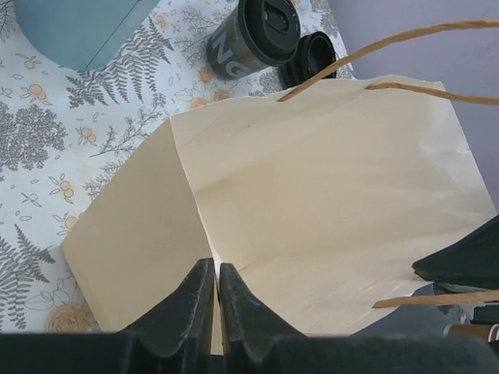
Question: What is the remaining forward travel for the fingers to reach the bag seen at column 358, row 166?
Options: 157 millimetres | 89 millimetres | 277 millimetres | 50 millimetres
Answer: 157 millimetres

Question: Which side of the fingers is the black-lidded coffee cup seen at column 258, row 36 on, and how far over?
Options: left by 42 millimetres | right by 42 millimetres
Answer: right by 42 millimetres

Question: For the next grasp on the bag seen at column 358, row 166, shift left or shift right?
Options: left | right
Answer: right

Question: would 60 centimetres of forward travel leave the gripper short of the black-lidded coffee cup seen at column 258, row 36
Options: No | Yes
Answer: No

